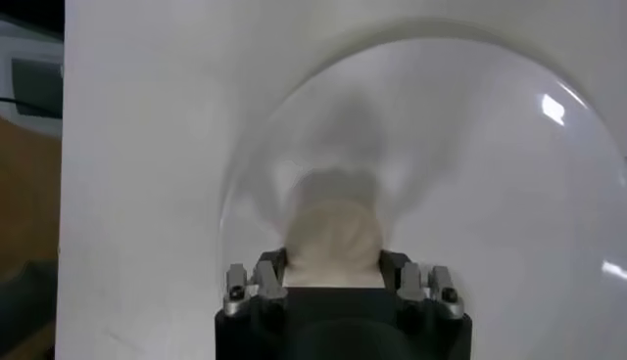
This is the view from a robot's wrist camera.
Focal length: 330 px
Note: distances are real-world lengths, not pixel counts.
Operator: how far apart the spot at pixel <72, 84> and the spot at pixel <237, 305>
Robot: Straight line: 22.0 centimeters.
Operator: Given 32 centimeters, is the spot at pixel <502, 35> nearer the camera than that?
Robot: Yes
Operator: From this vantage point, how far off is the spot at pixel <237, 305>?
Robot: Maybe 14.1 centimeters.
